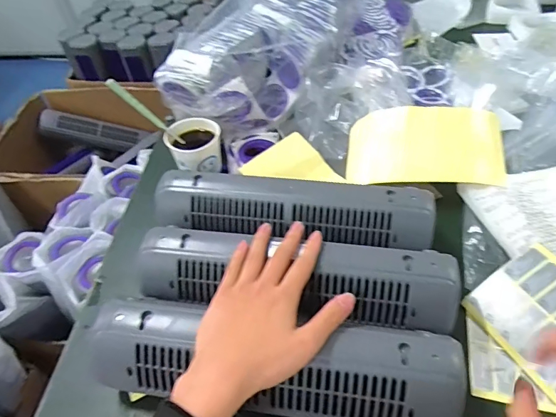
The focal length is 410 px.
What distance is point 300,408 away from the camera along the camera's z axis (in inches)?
13.27

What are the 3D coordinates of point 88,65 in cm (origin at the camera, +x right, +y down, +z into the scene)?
(-56.7, -42.8, 125.7)

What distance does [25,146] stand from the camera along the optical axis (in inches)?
46.16

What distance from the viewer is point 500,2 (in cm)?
90.5

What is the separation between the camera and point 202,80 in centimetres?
54.7

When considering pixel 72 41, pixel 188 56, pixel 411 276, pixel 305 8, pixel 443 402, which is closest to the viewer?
pixel 443 402

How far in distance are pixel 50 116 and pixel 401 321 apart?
1.273 meters

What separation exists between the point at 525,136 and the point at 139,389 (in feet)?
1.853

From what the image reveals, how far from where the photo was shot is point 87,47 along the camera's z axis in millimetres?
1216

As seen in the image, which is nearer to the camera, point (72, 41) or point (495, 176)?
point (495, 176)

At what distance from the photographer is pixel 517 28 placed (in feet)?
2.670

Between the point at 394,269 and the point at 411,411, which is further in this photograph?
the point at 394,269

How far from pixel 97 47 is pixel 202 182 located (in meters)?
0.998

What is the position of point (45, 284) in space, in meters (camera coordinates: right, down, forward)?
(-0.379, 0.126, 0.688)

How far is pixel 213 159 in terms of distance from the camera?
0.550 m

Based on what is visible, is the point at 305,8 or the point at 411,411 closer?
the point at 411,411

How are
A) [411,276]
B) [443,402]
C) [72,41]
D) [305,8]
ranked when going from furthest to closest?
[72,41] → [305,8] → [411,276] → [443,402]

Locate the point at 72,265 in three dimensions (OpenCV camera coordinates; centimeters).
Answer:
(-31.0, 8.6, 63.3)

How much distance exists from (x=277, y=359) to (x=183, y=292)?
157mm

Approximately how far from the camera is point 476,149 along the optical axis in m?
0.525

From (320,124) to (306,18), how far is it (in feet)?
0.615

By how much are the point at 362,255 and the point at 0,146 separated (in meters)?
1.077

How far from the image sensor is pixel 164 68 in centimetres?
57.1
